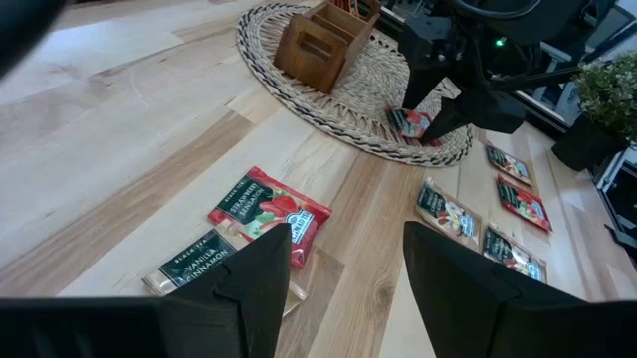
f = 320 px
Compute the distance along the gripper's forward axis from the finger tips to the red sachet near <271, 211>. Answer in millimeters. Leave out the unit.
=> 130
In this wrist-cam shot, is the red sachet near <271, 211> right of the fingers? Return a boolean.
=> False
